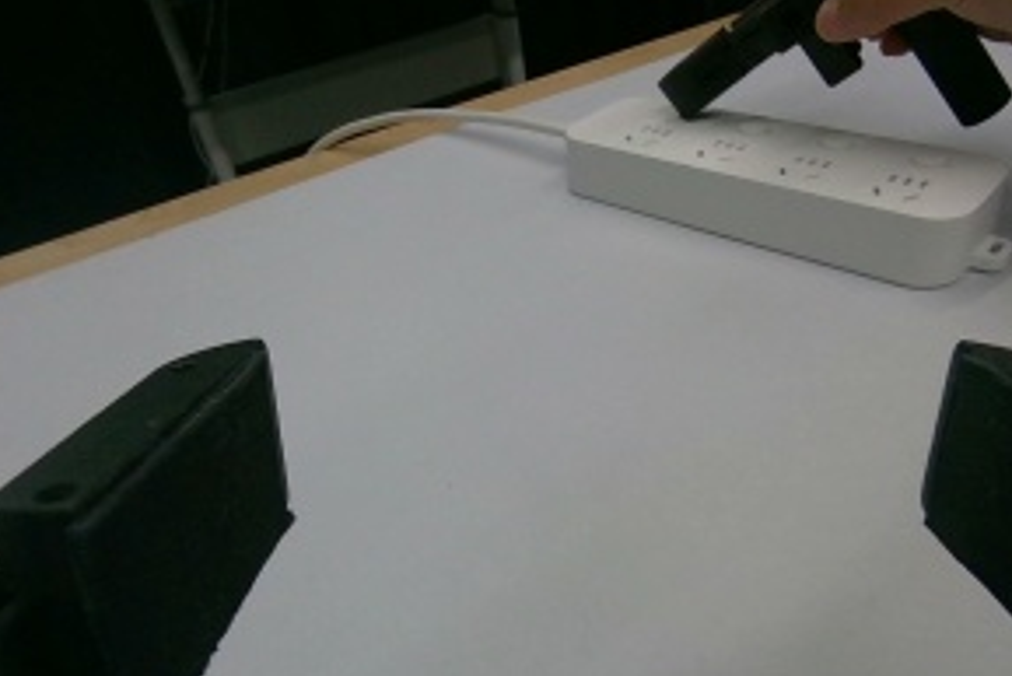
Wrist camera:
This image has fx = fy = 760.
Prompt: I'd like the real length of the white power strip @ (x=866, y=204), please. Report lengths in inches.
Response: 7.8 inches.

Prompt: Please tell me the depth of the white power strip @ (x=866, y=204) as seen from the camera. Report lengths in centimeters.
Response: 30.3 centimeters.

